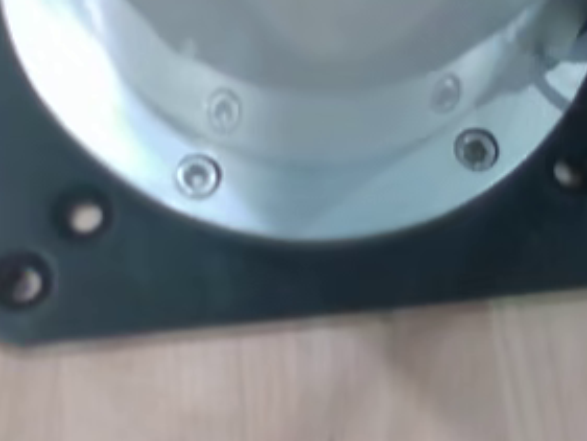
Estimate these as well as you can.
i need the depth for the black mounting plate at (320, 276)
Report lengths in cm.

approximately 24.6 centimetres

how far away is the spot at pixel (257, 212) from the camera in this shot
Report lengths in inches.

approximately 9.3 inches

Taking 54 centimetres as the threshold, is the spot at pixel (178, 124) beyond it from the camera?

no

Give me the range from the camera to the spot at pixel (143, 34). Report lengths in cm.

approximately 21.3 centimetres

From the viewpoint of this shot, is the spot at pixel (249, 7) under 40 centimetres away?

yes

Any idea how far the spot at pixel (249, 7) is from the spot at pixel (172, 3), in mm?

approximately 15 millimetres

